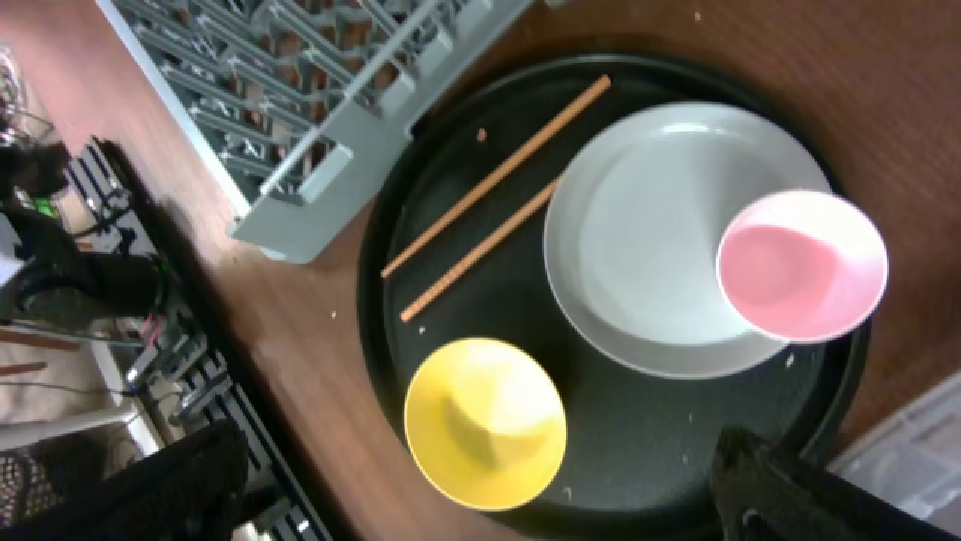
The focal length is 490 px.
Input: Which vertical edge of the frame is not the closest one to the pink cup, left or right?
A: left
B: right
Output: A
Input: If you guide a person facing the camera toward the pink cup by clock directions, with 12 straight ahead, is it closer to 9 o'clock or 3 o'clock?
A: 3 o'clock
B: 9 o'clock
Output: B
